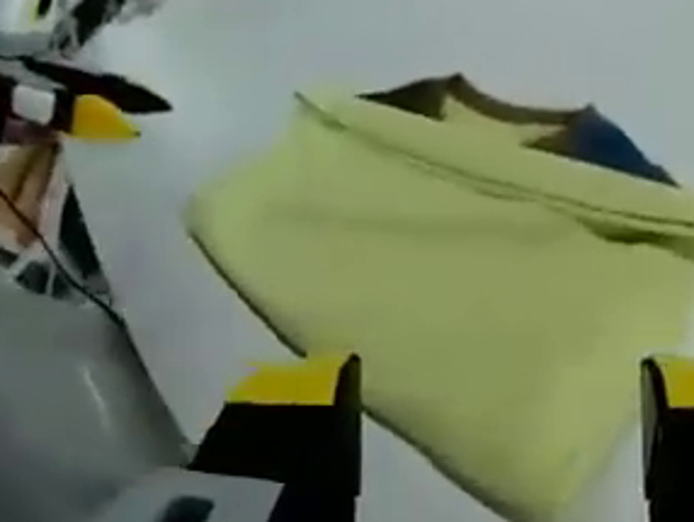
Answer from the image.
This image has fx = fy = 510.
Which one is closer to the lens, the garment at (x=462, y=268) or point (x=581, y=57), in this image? the garment at (x=462, y=268)
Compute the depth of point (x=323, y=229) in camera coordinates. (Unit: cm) 35.7 cm
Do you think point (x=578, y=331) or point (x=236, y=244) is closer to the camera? point (x=578, y=331)
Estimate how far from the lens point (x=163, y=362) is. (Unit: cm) 36.0 cm
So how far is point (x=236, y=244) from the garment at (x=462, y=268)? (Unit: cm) 18.9 cm
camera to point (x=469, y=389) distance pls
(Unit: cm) 23.8 cm
